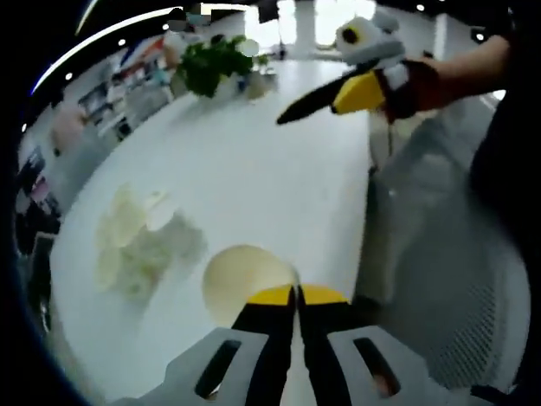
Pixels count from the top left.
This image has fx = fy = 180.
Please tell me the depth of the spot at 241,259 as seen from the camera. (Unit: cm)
Around 12.1 cm.
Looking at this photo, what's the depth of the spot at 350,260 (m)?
It's about 0.210 m away.
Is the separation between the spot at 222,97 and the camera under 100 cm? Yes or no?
yes
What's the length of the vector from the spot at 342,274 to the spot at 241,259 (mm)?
They're about 142 mm apart.
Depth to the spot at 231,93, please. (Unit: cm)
Somewhere near 66.2 cm.
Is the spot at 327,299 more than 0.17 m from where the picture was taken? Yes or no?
no
